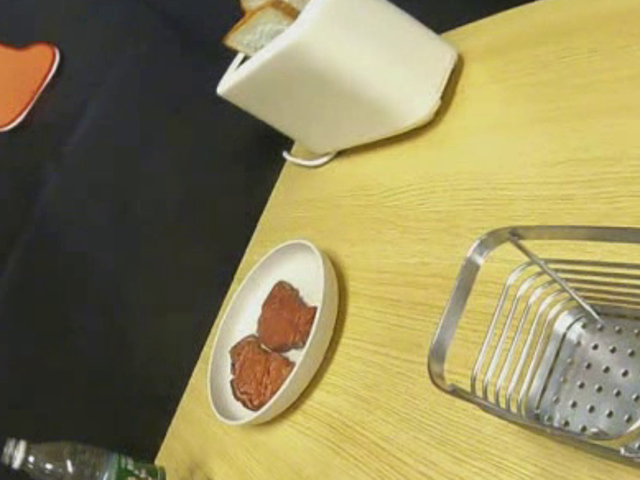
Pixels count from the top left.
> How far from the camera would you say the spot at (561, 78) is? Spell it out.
three hundred sixty-nine millimetres
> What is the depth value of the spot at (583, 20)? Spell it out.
three hundred seventy millimetres
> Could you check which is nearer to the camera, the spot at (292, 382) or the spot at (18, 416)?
the spot at (292, 382)
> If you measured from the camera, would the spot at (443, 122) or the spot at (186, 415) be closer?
the spot at (443, 122)
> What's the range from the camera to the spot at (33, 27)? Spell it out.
six hundred thirty-seven millimetres
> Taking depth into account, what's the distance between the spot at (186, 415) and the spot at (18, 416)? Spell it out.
two hundred forty-five millimetres
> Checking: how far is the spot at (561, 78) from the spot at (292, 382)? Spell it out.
three hundred seventy millimetres
